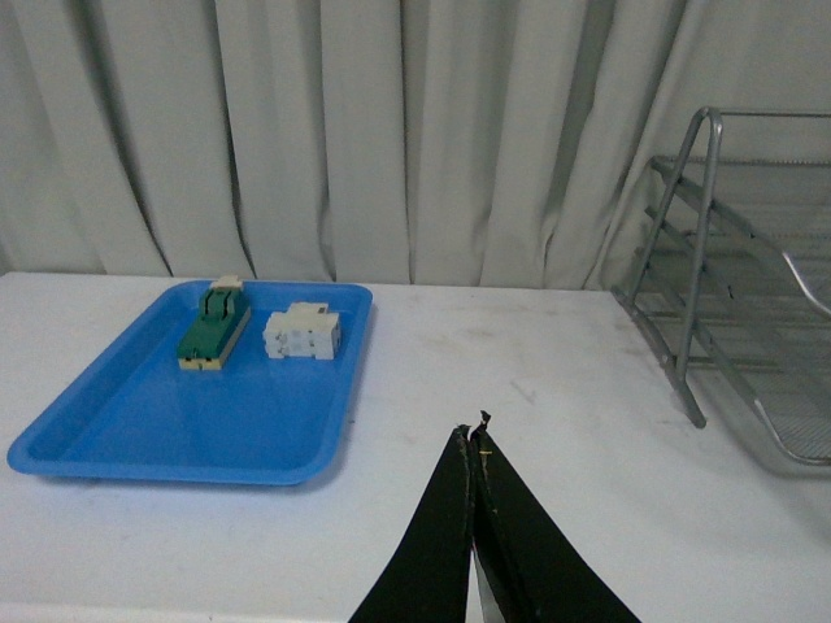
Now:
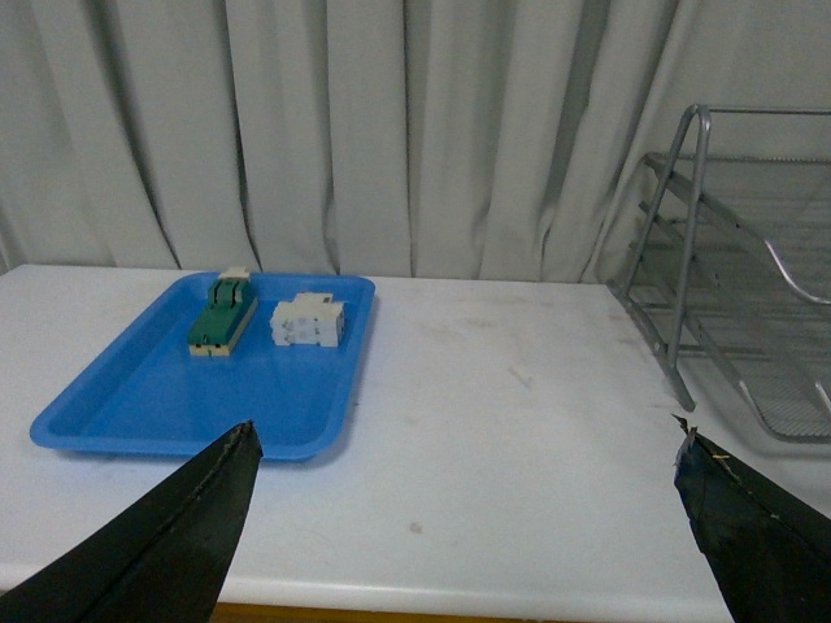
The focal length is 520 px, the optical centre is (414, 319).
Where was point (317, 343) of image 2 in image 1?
[312, 355]
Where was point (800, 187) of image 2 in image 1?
[812, 191]
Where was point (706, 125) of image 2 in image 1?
[718, 128]
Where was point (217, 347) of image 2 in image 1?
[208, 360]
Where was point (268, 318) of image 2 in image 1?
[261, 330]
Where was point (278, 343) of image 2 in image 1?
[271, 356]
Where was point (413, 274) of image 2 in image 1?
[412, 281]
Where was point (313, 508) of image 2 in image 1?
[306, 536]
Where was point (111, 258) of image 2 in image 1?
[100, 266]
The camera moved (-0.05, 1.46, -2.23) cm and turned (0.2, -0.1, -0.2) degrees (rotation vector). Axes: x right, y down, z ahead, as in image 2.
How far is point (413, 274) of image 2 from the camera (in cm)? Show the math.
Match in image 1: (412, 281)
Lens distortion: small
Corrected for the turn = (412, 281) rotated by (-0.2, 0.1, 0.2) degrees = (413, 283)
Disparity in y = 283 − 274 = 9 px, too small to triangulate
Depth ≈ 74.9 cm
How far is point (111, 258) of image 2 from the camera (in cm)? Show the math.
Match in image 1: (100, 266)
Lens distortion: small
Corrected for the turn = (100, 266) rotated by (-0.2, 0.1, 0.2) degrees = (102, 267)
Disparity in x = 102 − 111 = -9 px, too small to triangulate
Depth ≈ 76.9 cm
